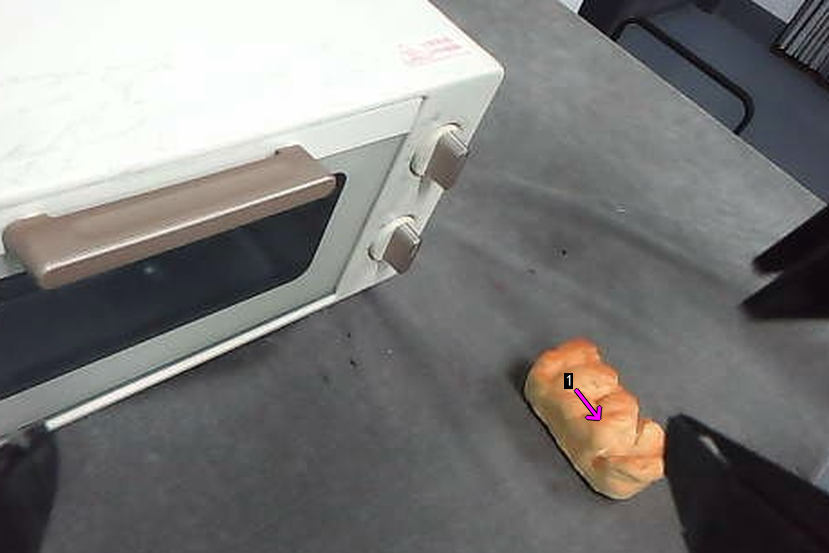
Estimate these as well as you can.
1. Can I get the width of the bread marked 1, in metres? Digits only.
0.058
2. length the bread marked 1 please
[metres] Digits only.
0.103
